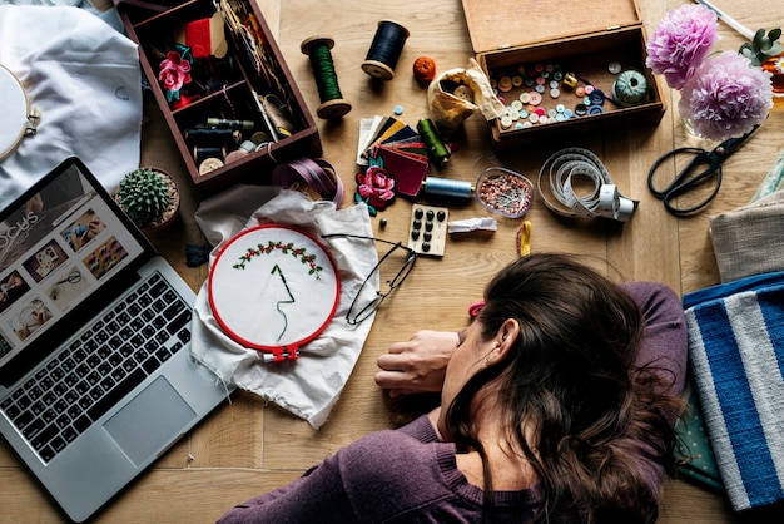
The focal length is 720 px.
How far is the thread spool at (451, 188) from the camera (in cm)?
142.0
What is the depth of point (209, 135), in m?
1.407
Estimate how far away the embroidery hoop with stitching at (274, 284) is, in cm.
138.6
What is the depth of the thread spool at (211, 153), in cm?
140.0
